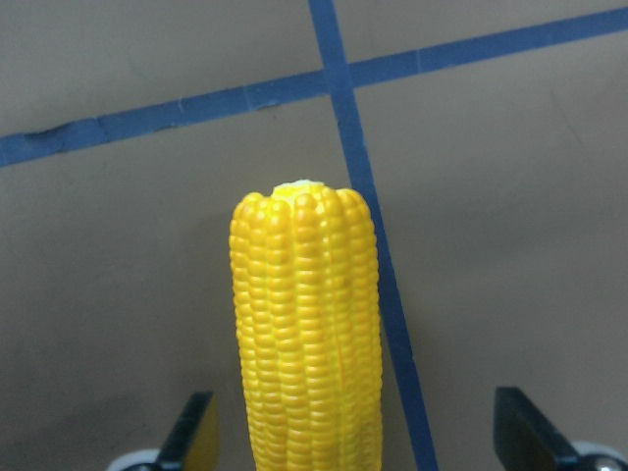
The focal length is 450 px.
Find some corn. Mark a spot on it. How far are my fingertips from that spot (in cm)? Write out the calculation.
Where the fingertips would meet: at (351, 400), depth ≈ 16.0 cm
Corn: at (301, 242), depth ≈ 14.0 cm
Forward = object depth − fingertip depth = 14.0 − 16.0 = -2.0 cm
Right of the fingertips ≈ -1.7 cm
Down from the fingertips ≈ -5.6 cm
Total distance = √(forward² + right² + down²) = √((-2.0)² + (-1.7)² + (-5.6)²) = 6.2 cm
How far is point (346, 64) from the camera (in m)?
0.18
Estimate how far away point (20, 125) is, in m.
0.16
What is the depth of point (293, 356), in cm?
14.4
